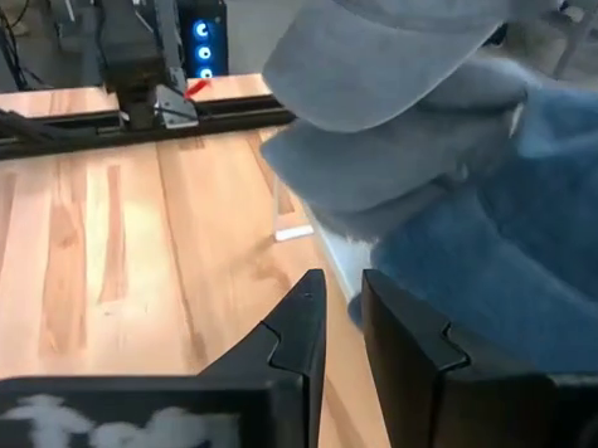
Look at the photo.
Depth of the spot at pixel (575, 228) from the viewer? Roughly is fine. Reply in plain English.
19 cm or so.
Let me know the depth of the spot at pixel (529, 295). Roughly is fine. Reply in plain English.
20 cm from the camera.
distance from camera to the spot at pixel (340, 366)? Roughly is fine. Reply in plain English.
It's about 42 cm away.
The spot at pixel (310, 146) closer than the spot at pixel (541, 200)? (Y/N)
N.
